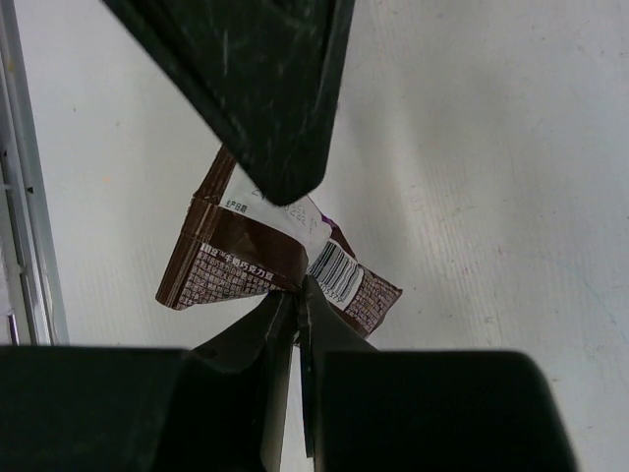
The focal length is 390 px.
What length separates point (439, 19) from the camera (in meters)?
0.226

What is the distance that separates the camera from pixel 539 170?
0.215 meters

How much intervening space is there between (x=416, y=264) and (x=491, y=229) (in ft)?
0.154

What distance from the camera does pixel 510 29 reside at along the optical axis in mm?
218

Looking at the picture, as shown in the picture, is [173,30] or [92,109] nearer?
[173,30]

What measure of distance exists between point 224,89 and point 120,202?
0.235 m

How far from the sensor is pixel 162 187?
0.859 feet

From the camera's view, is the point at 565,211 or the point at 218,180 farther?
the point at 565,211

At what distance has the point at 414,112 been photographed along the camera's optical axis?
0.751 ft

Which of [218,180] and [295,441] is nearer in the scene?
[295,441]

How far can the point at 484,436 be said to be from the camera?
3.0cm

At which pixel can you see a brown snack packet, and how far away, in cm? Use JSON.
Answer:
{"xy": [232, 264], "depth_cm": 11.7}

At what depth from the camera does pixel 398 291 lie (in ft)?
0.609

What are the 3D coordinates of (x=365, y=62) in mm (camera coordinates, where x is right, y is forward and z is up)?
(31, 235, 110)

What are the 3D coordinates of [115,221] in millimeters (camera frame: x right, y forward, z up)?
(-140, 269, 14)

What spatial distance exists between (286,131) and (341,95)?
180 millimetres

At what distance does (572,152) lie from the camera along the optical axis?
0.695ft

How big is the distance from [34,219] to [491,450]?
0.342 meters
